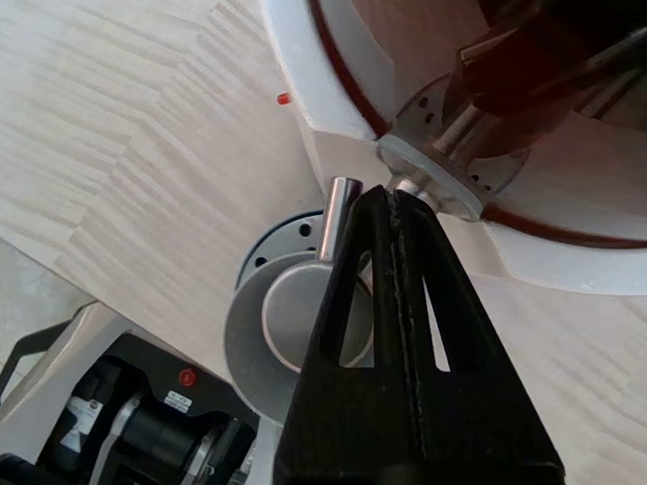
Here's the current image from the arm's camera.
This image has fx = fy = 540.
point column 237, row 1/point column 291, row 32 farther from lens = Point column 237, row 1
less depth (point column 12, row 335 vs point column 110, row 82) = Point column 110, row 82
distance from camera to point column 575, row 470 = 0.38 m
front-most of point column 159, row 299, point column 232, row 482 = Point column 159, row 299
